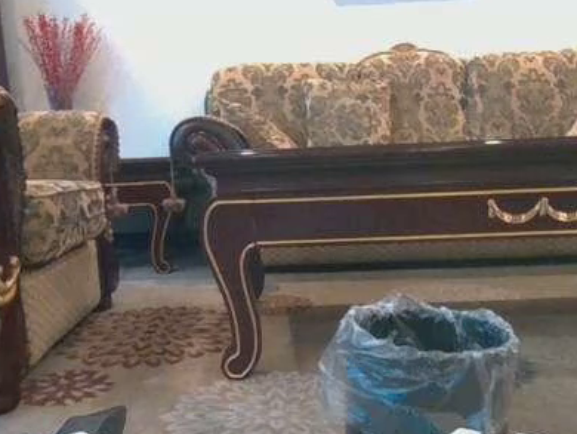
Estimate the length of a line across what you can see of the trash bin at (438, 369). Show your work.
Physical span ≈ 25.3 cm
Endpoints: (324, 397), (518, 350)
Apparent span = sqrt((518 - 324)^2 + (397 - 350)^2) = 200 px
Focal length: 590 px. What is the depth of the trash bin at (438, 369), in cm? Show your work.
Distance from the camera = focal length * physical span / apparent span = 590 * 25.3 / 200 = 74.6 cm
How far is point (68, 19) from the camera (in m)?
3.158
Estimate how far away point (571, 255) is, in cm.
239.9
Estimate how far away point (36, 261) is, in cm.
133.5
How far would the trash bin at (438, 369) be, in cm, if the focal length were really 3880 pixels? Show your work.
Distance from the camera = focal length * physical span / apparent span = 3880 * 25.3 / 200 = 490.8 cm
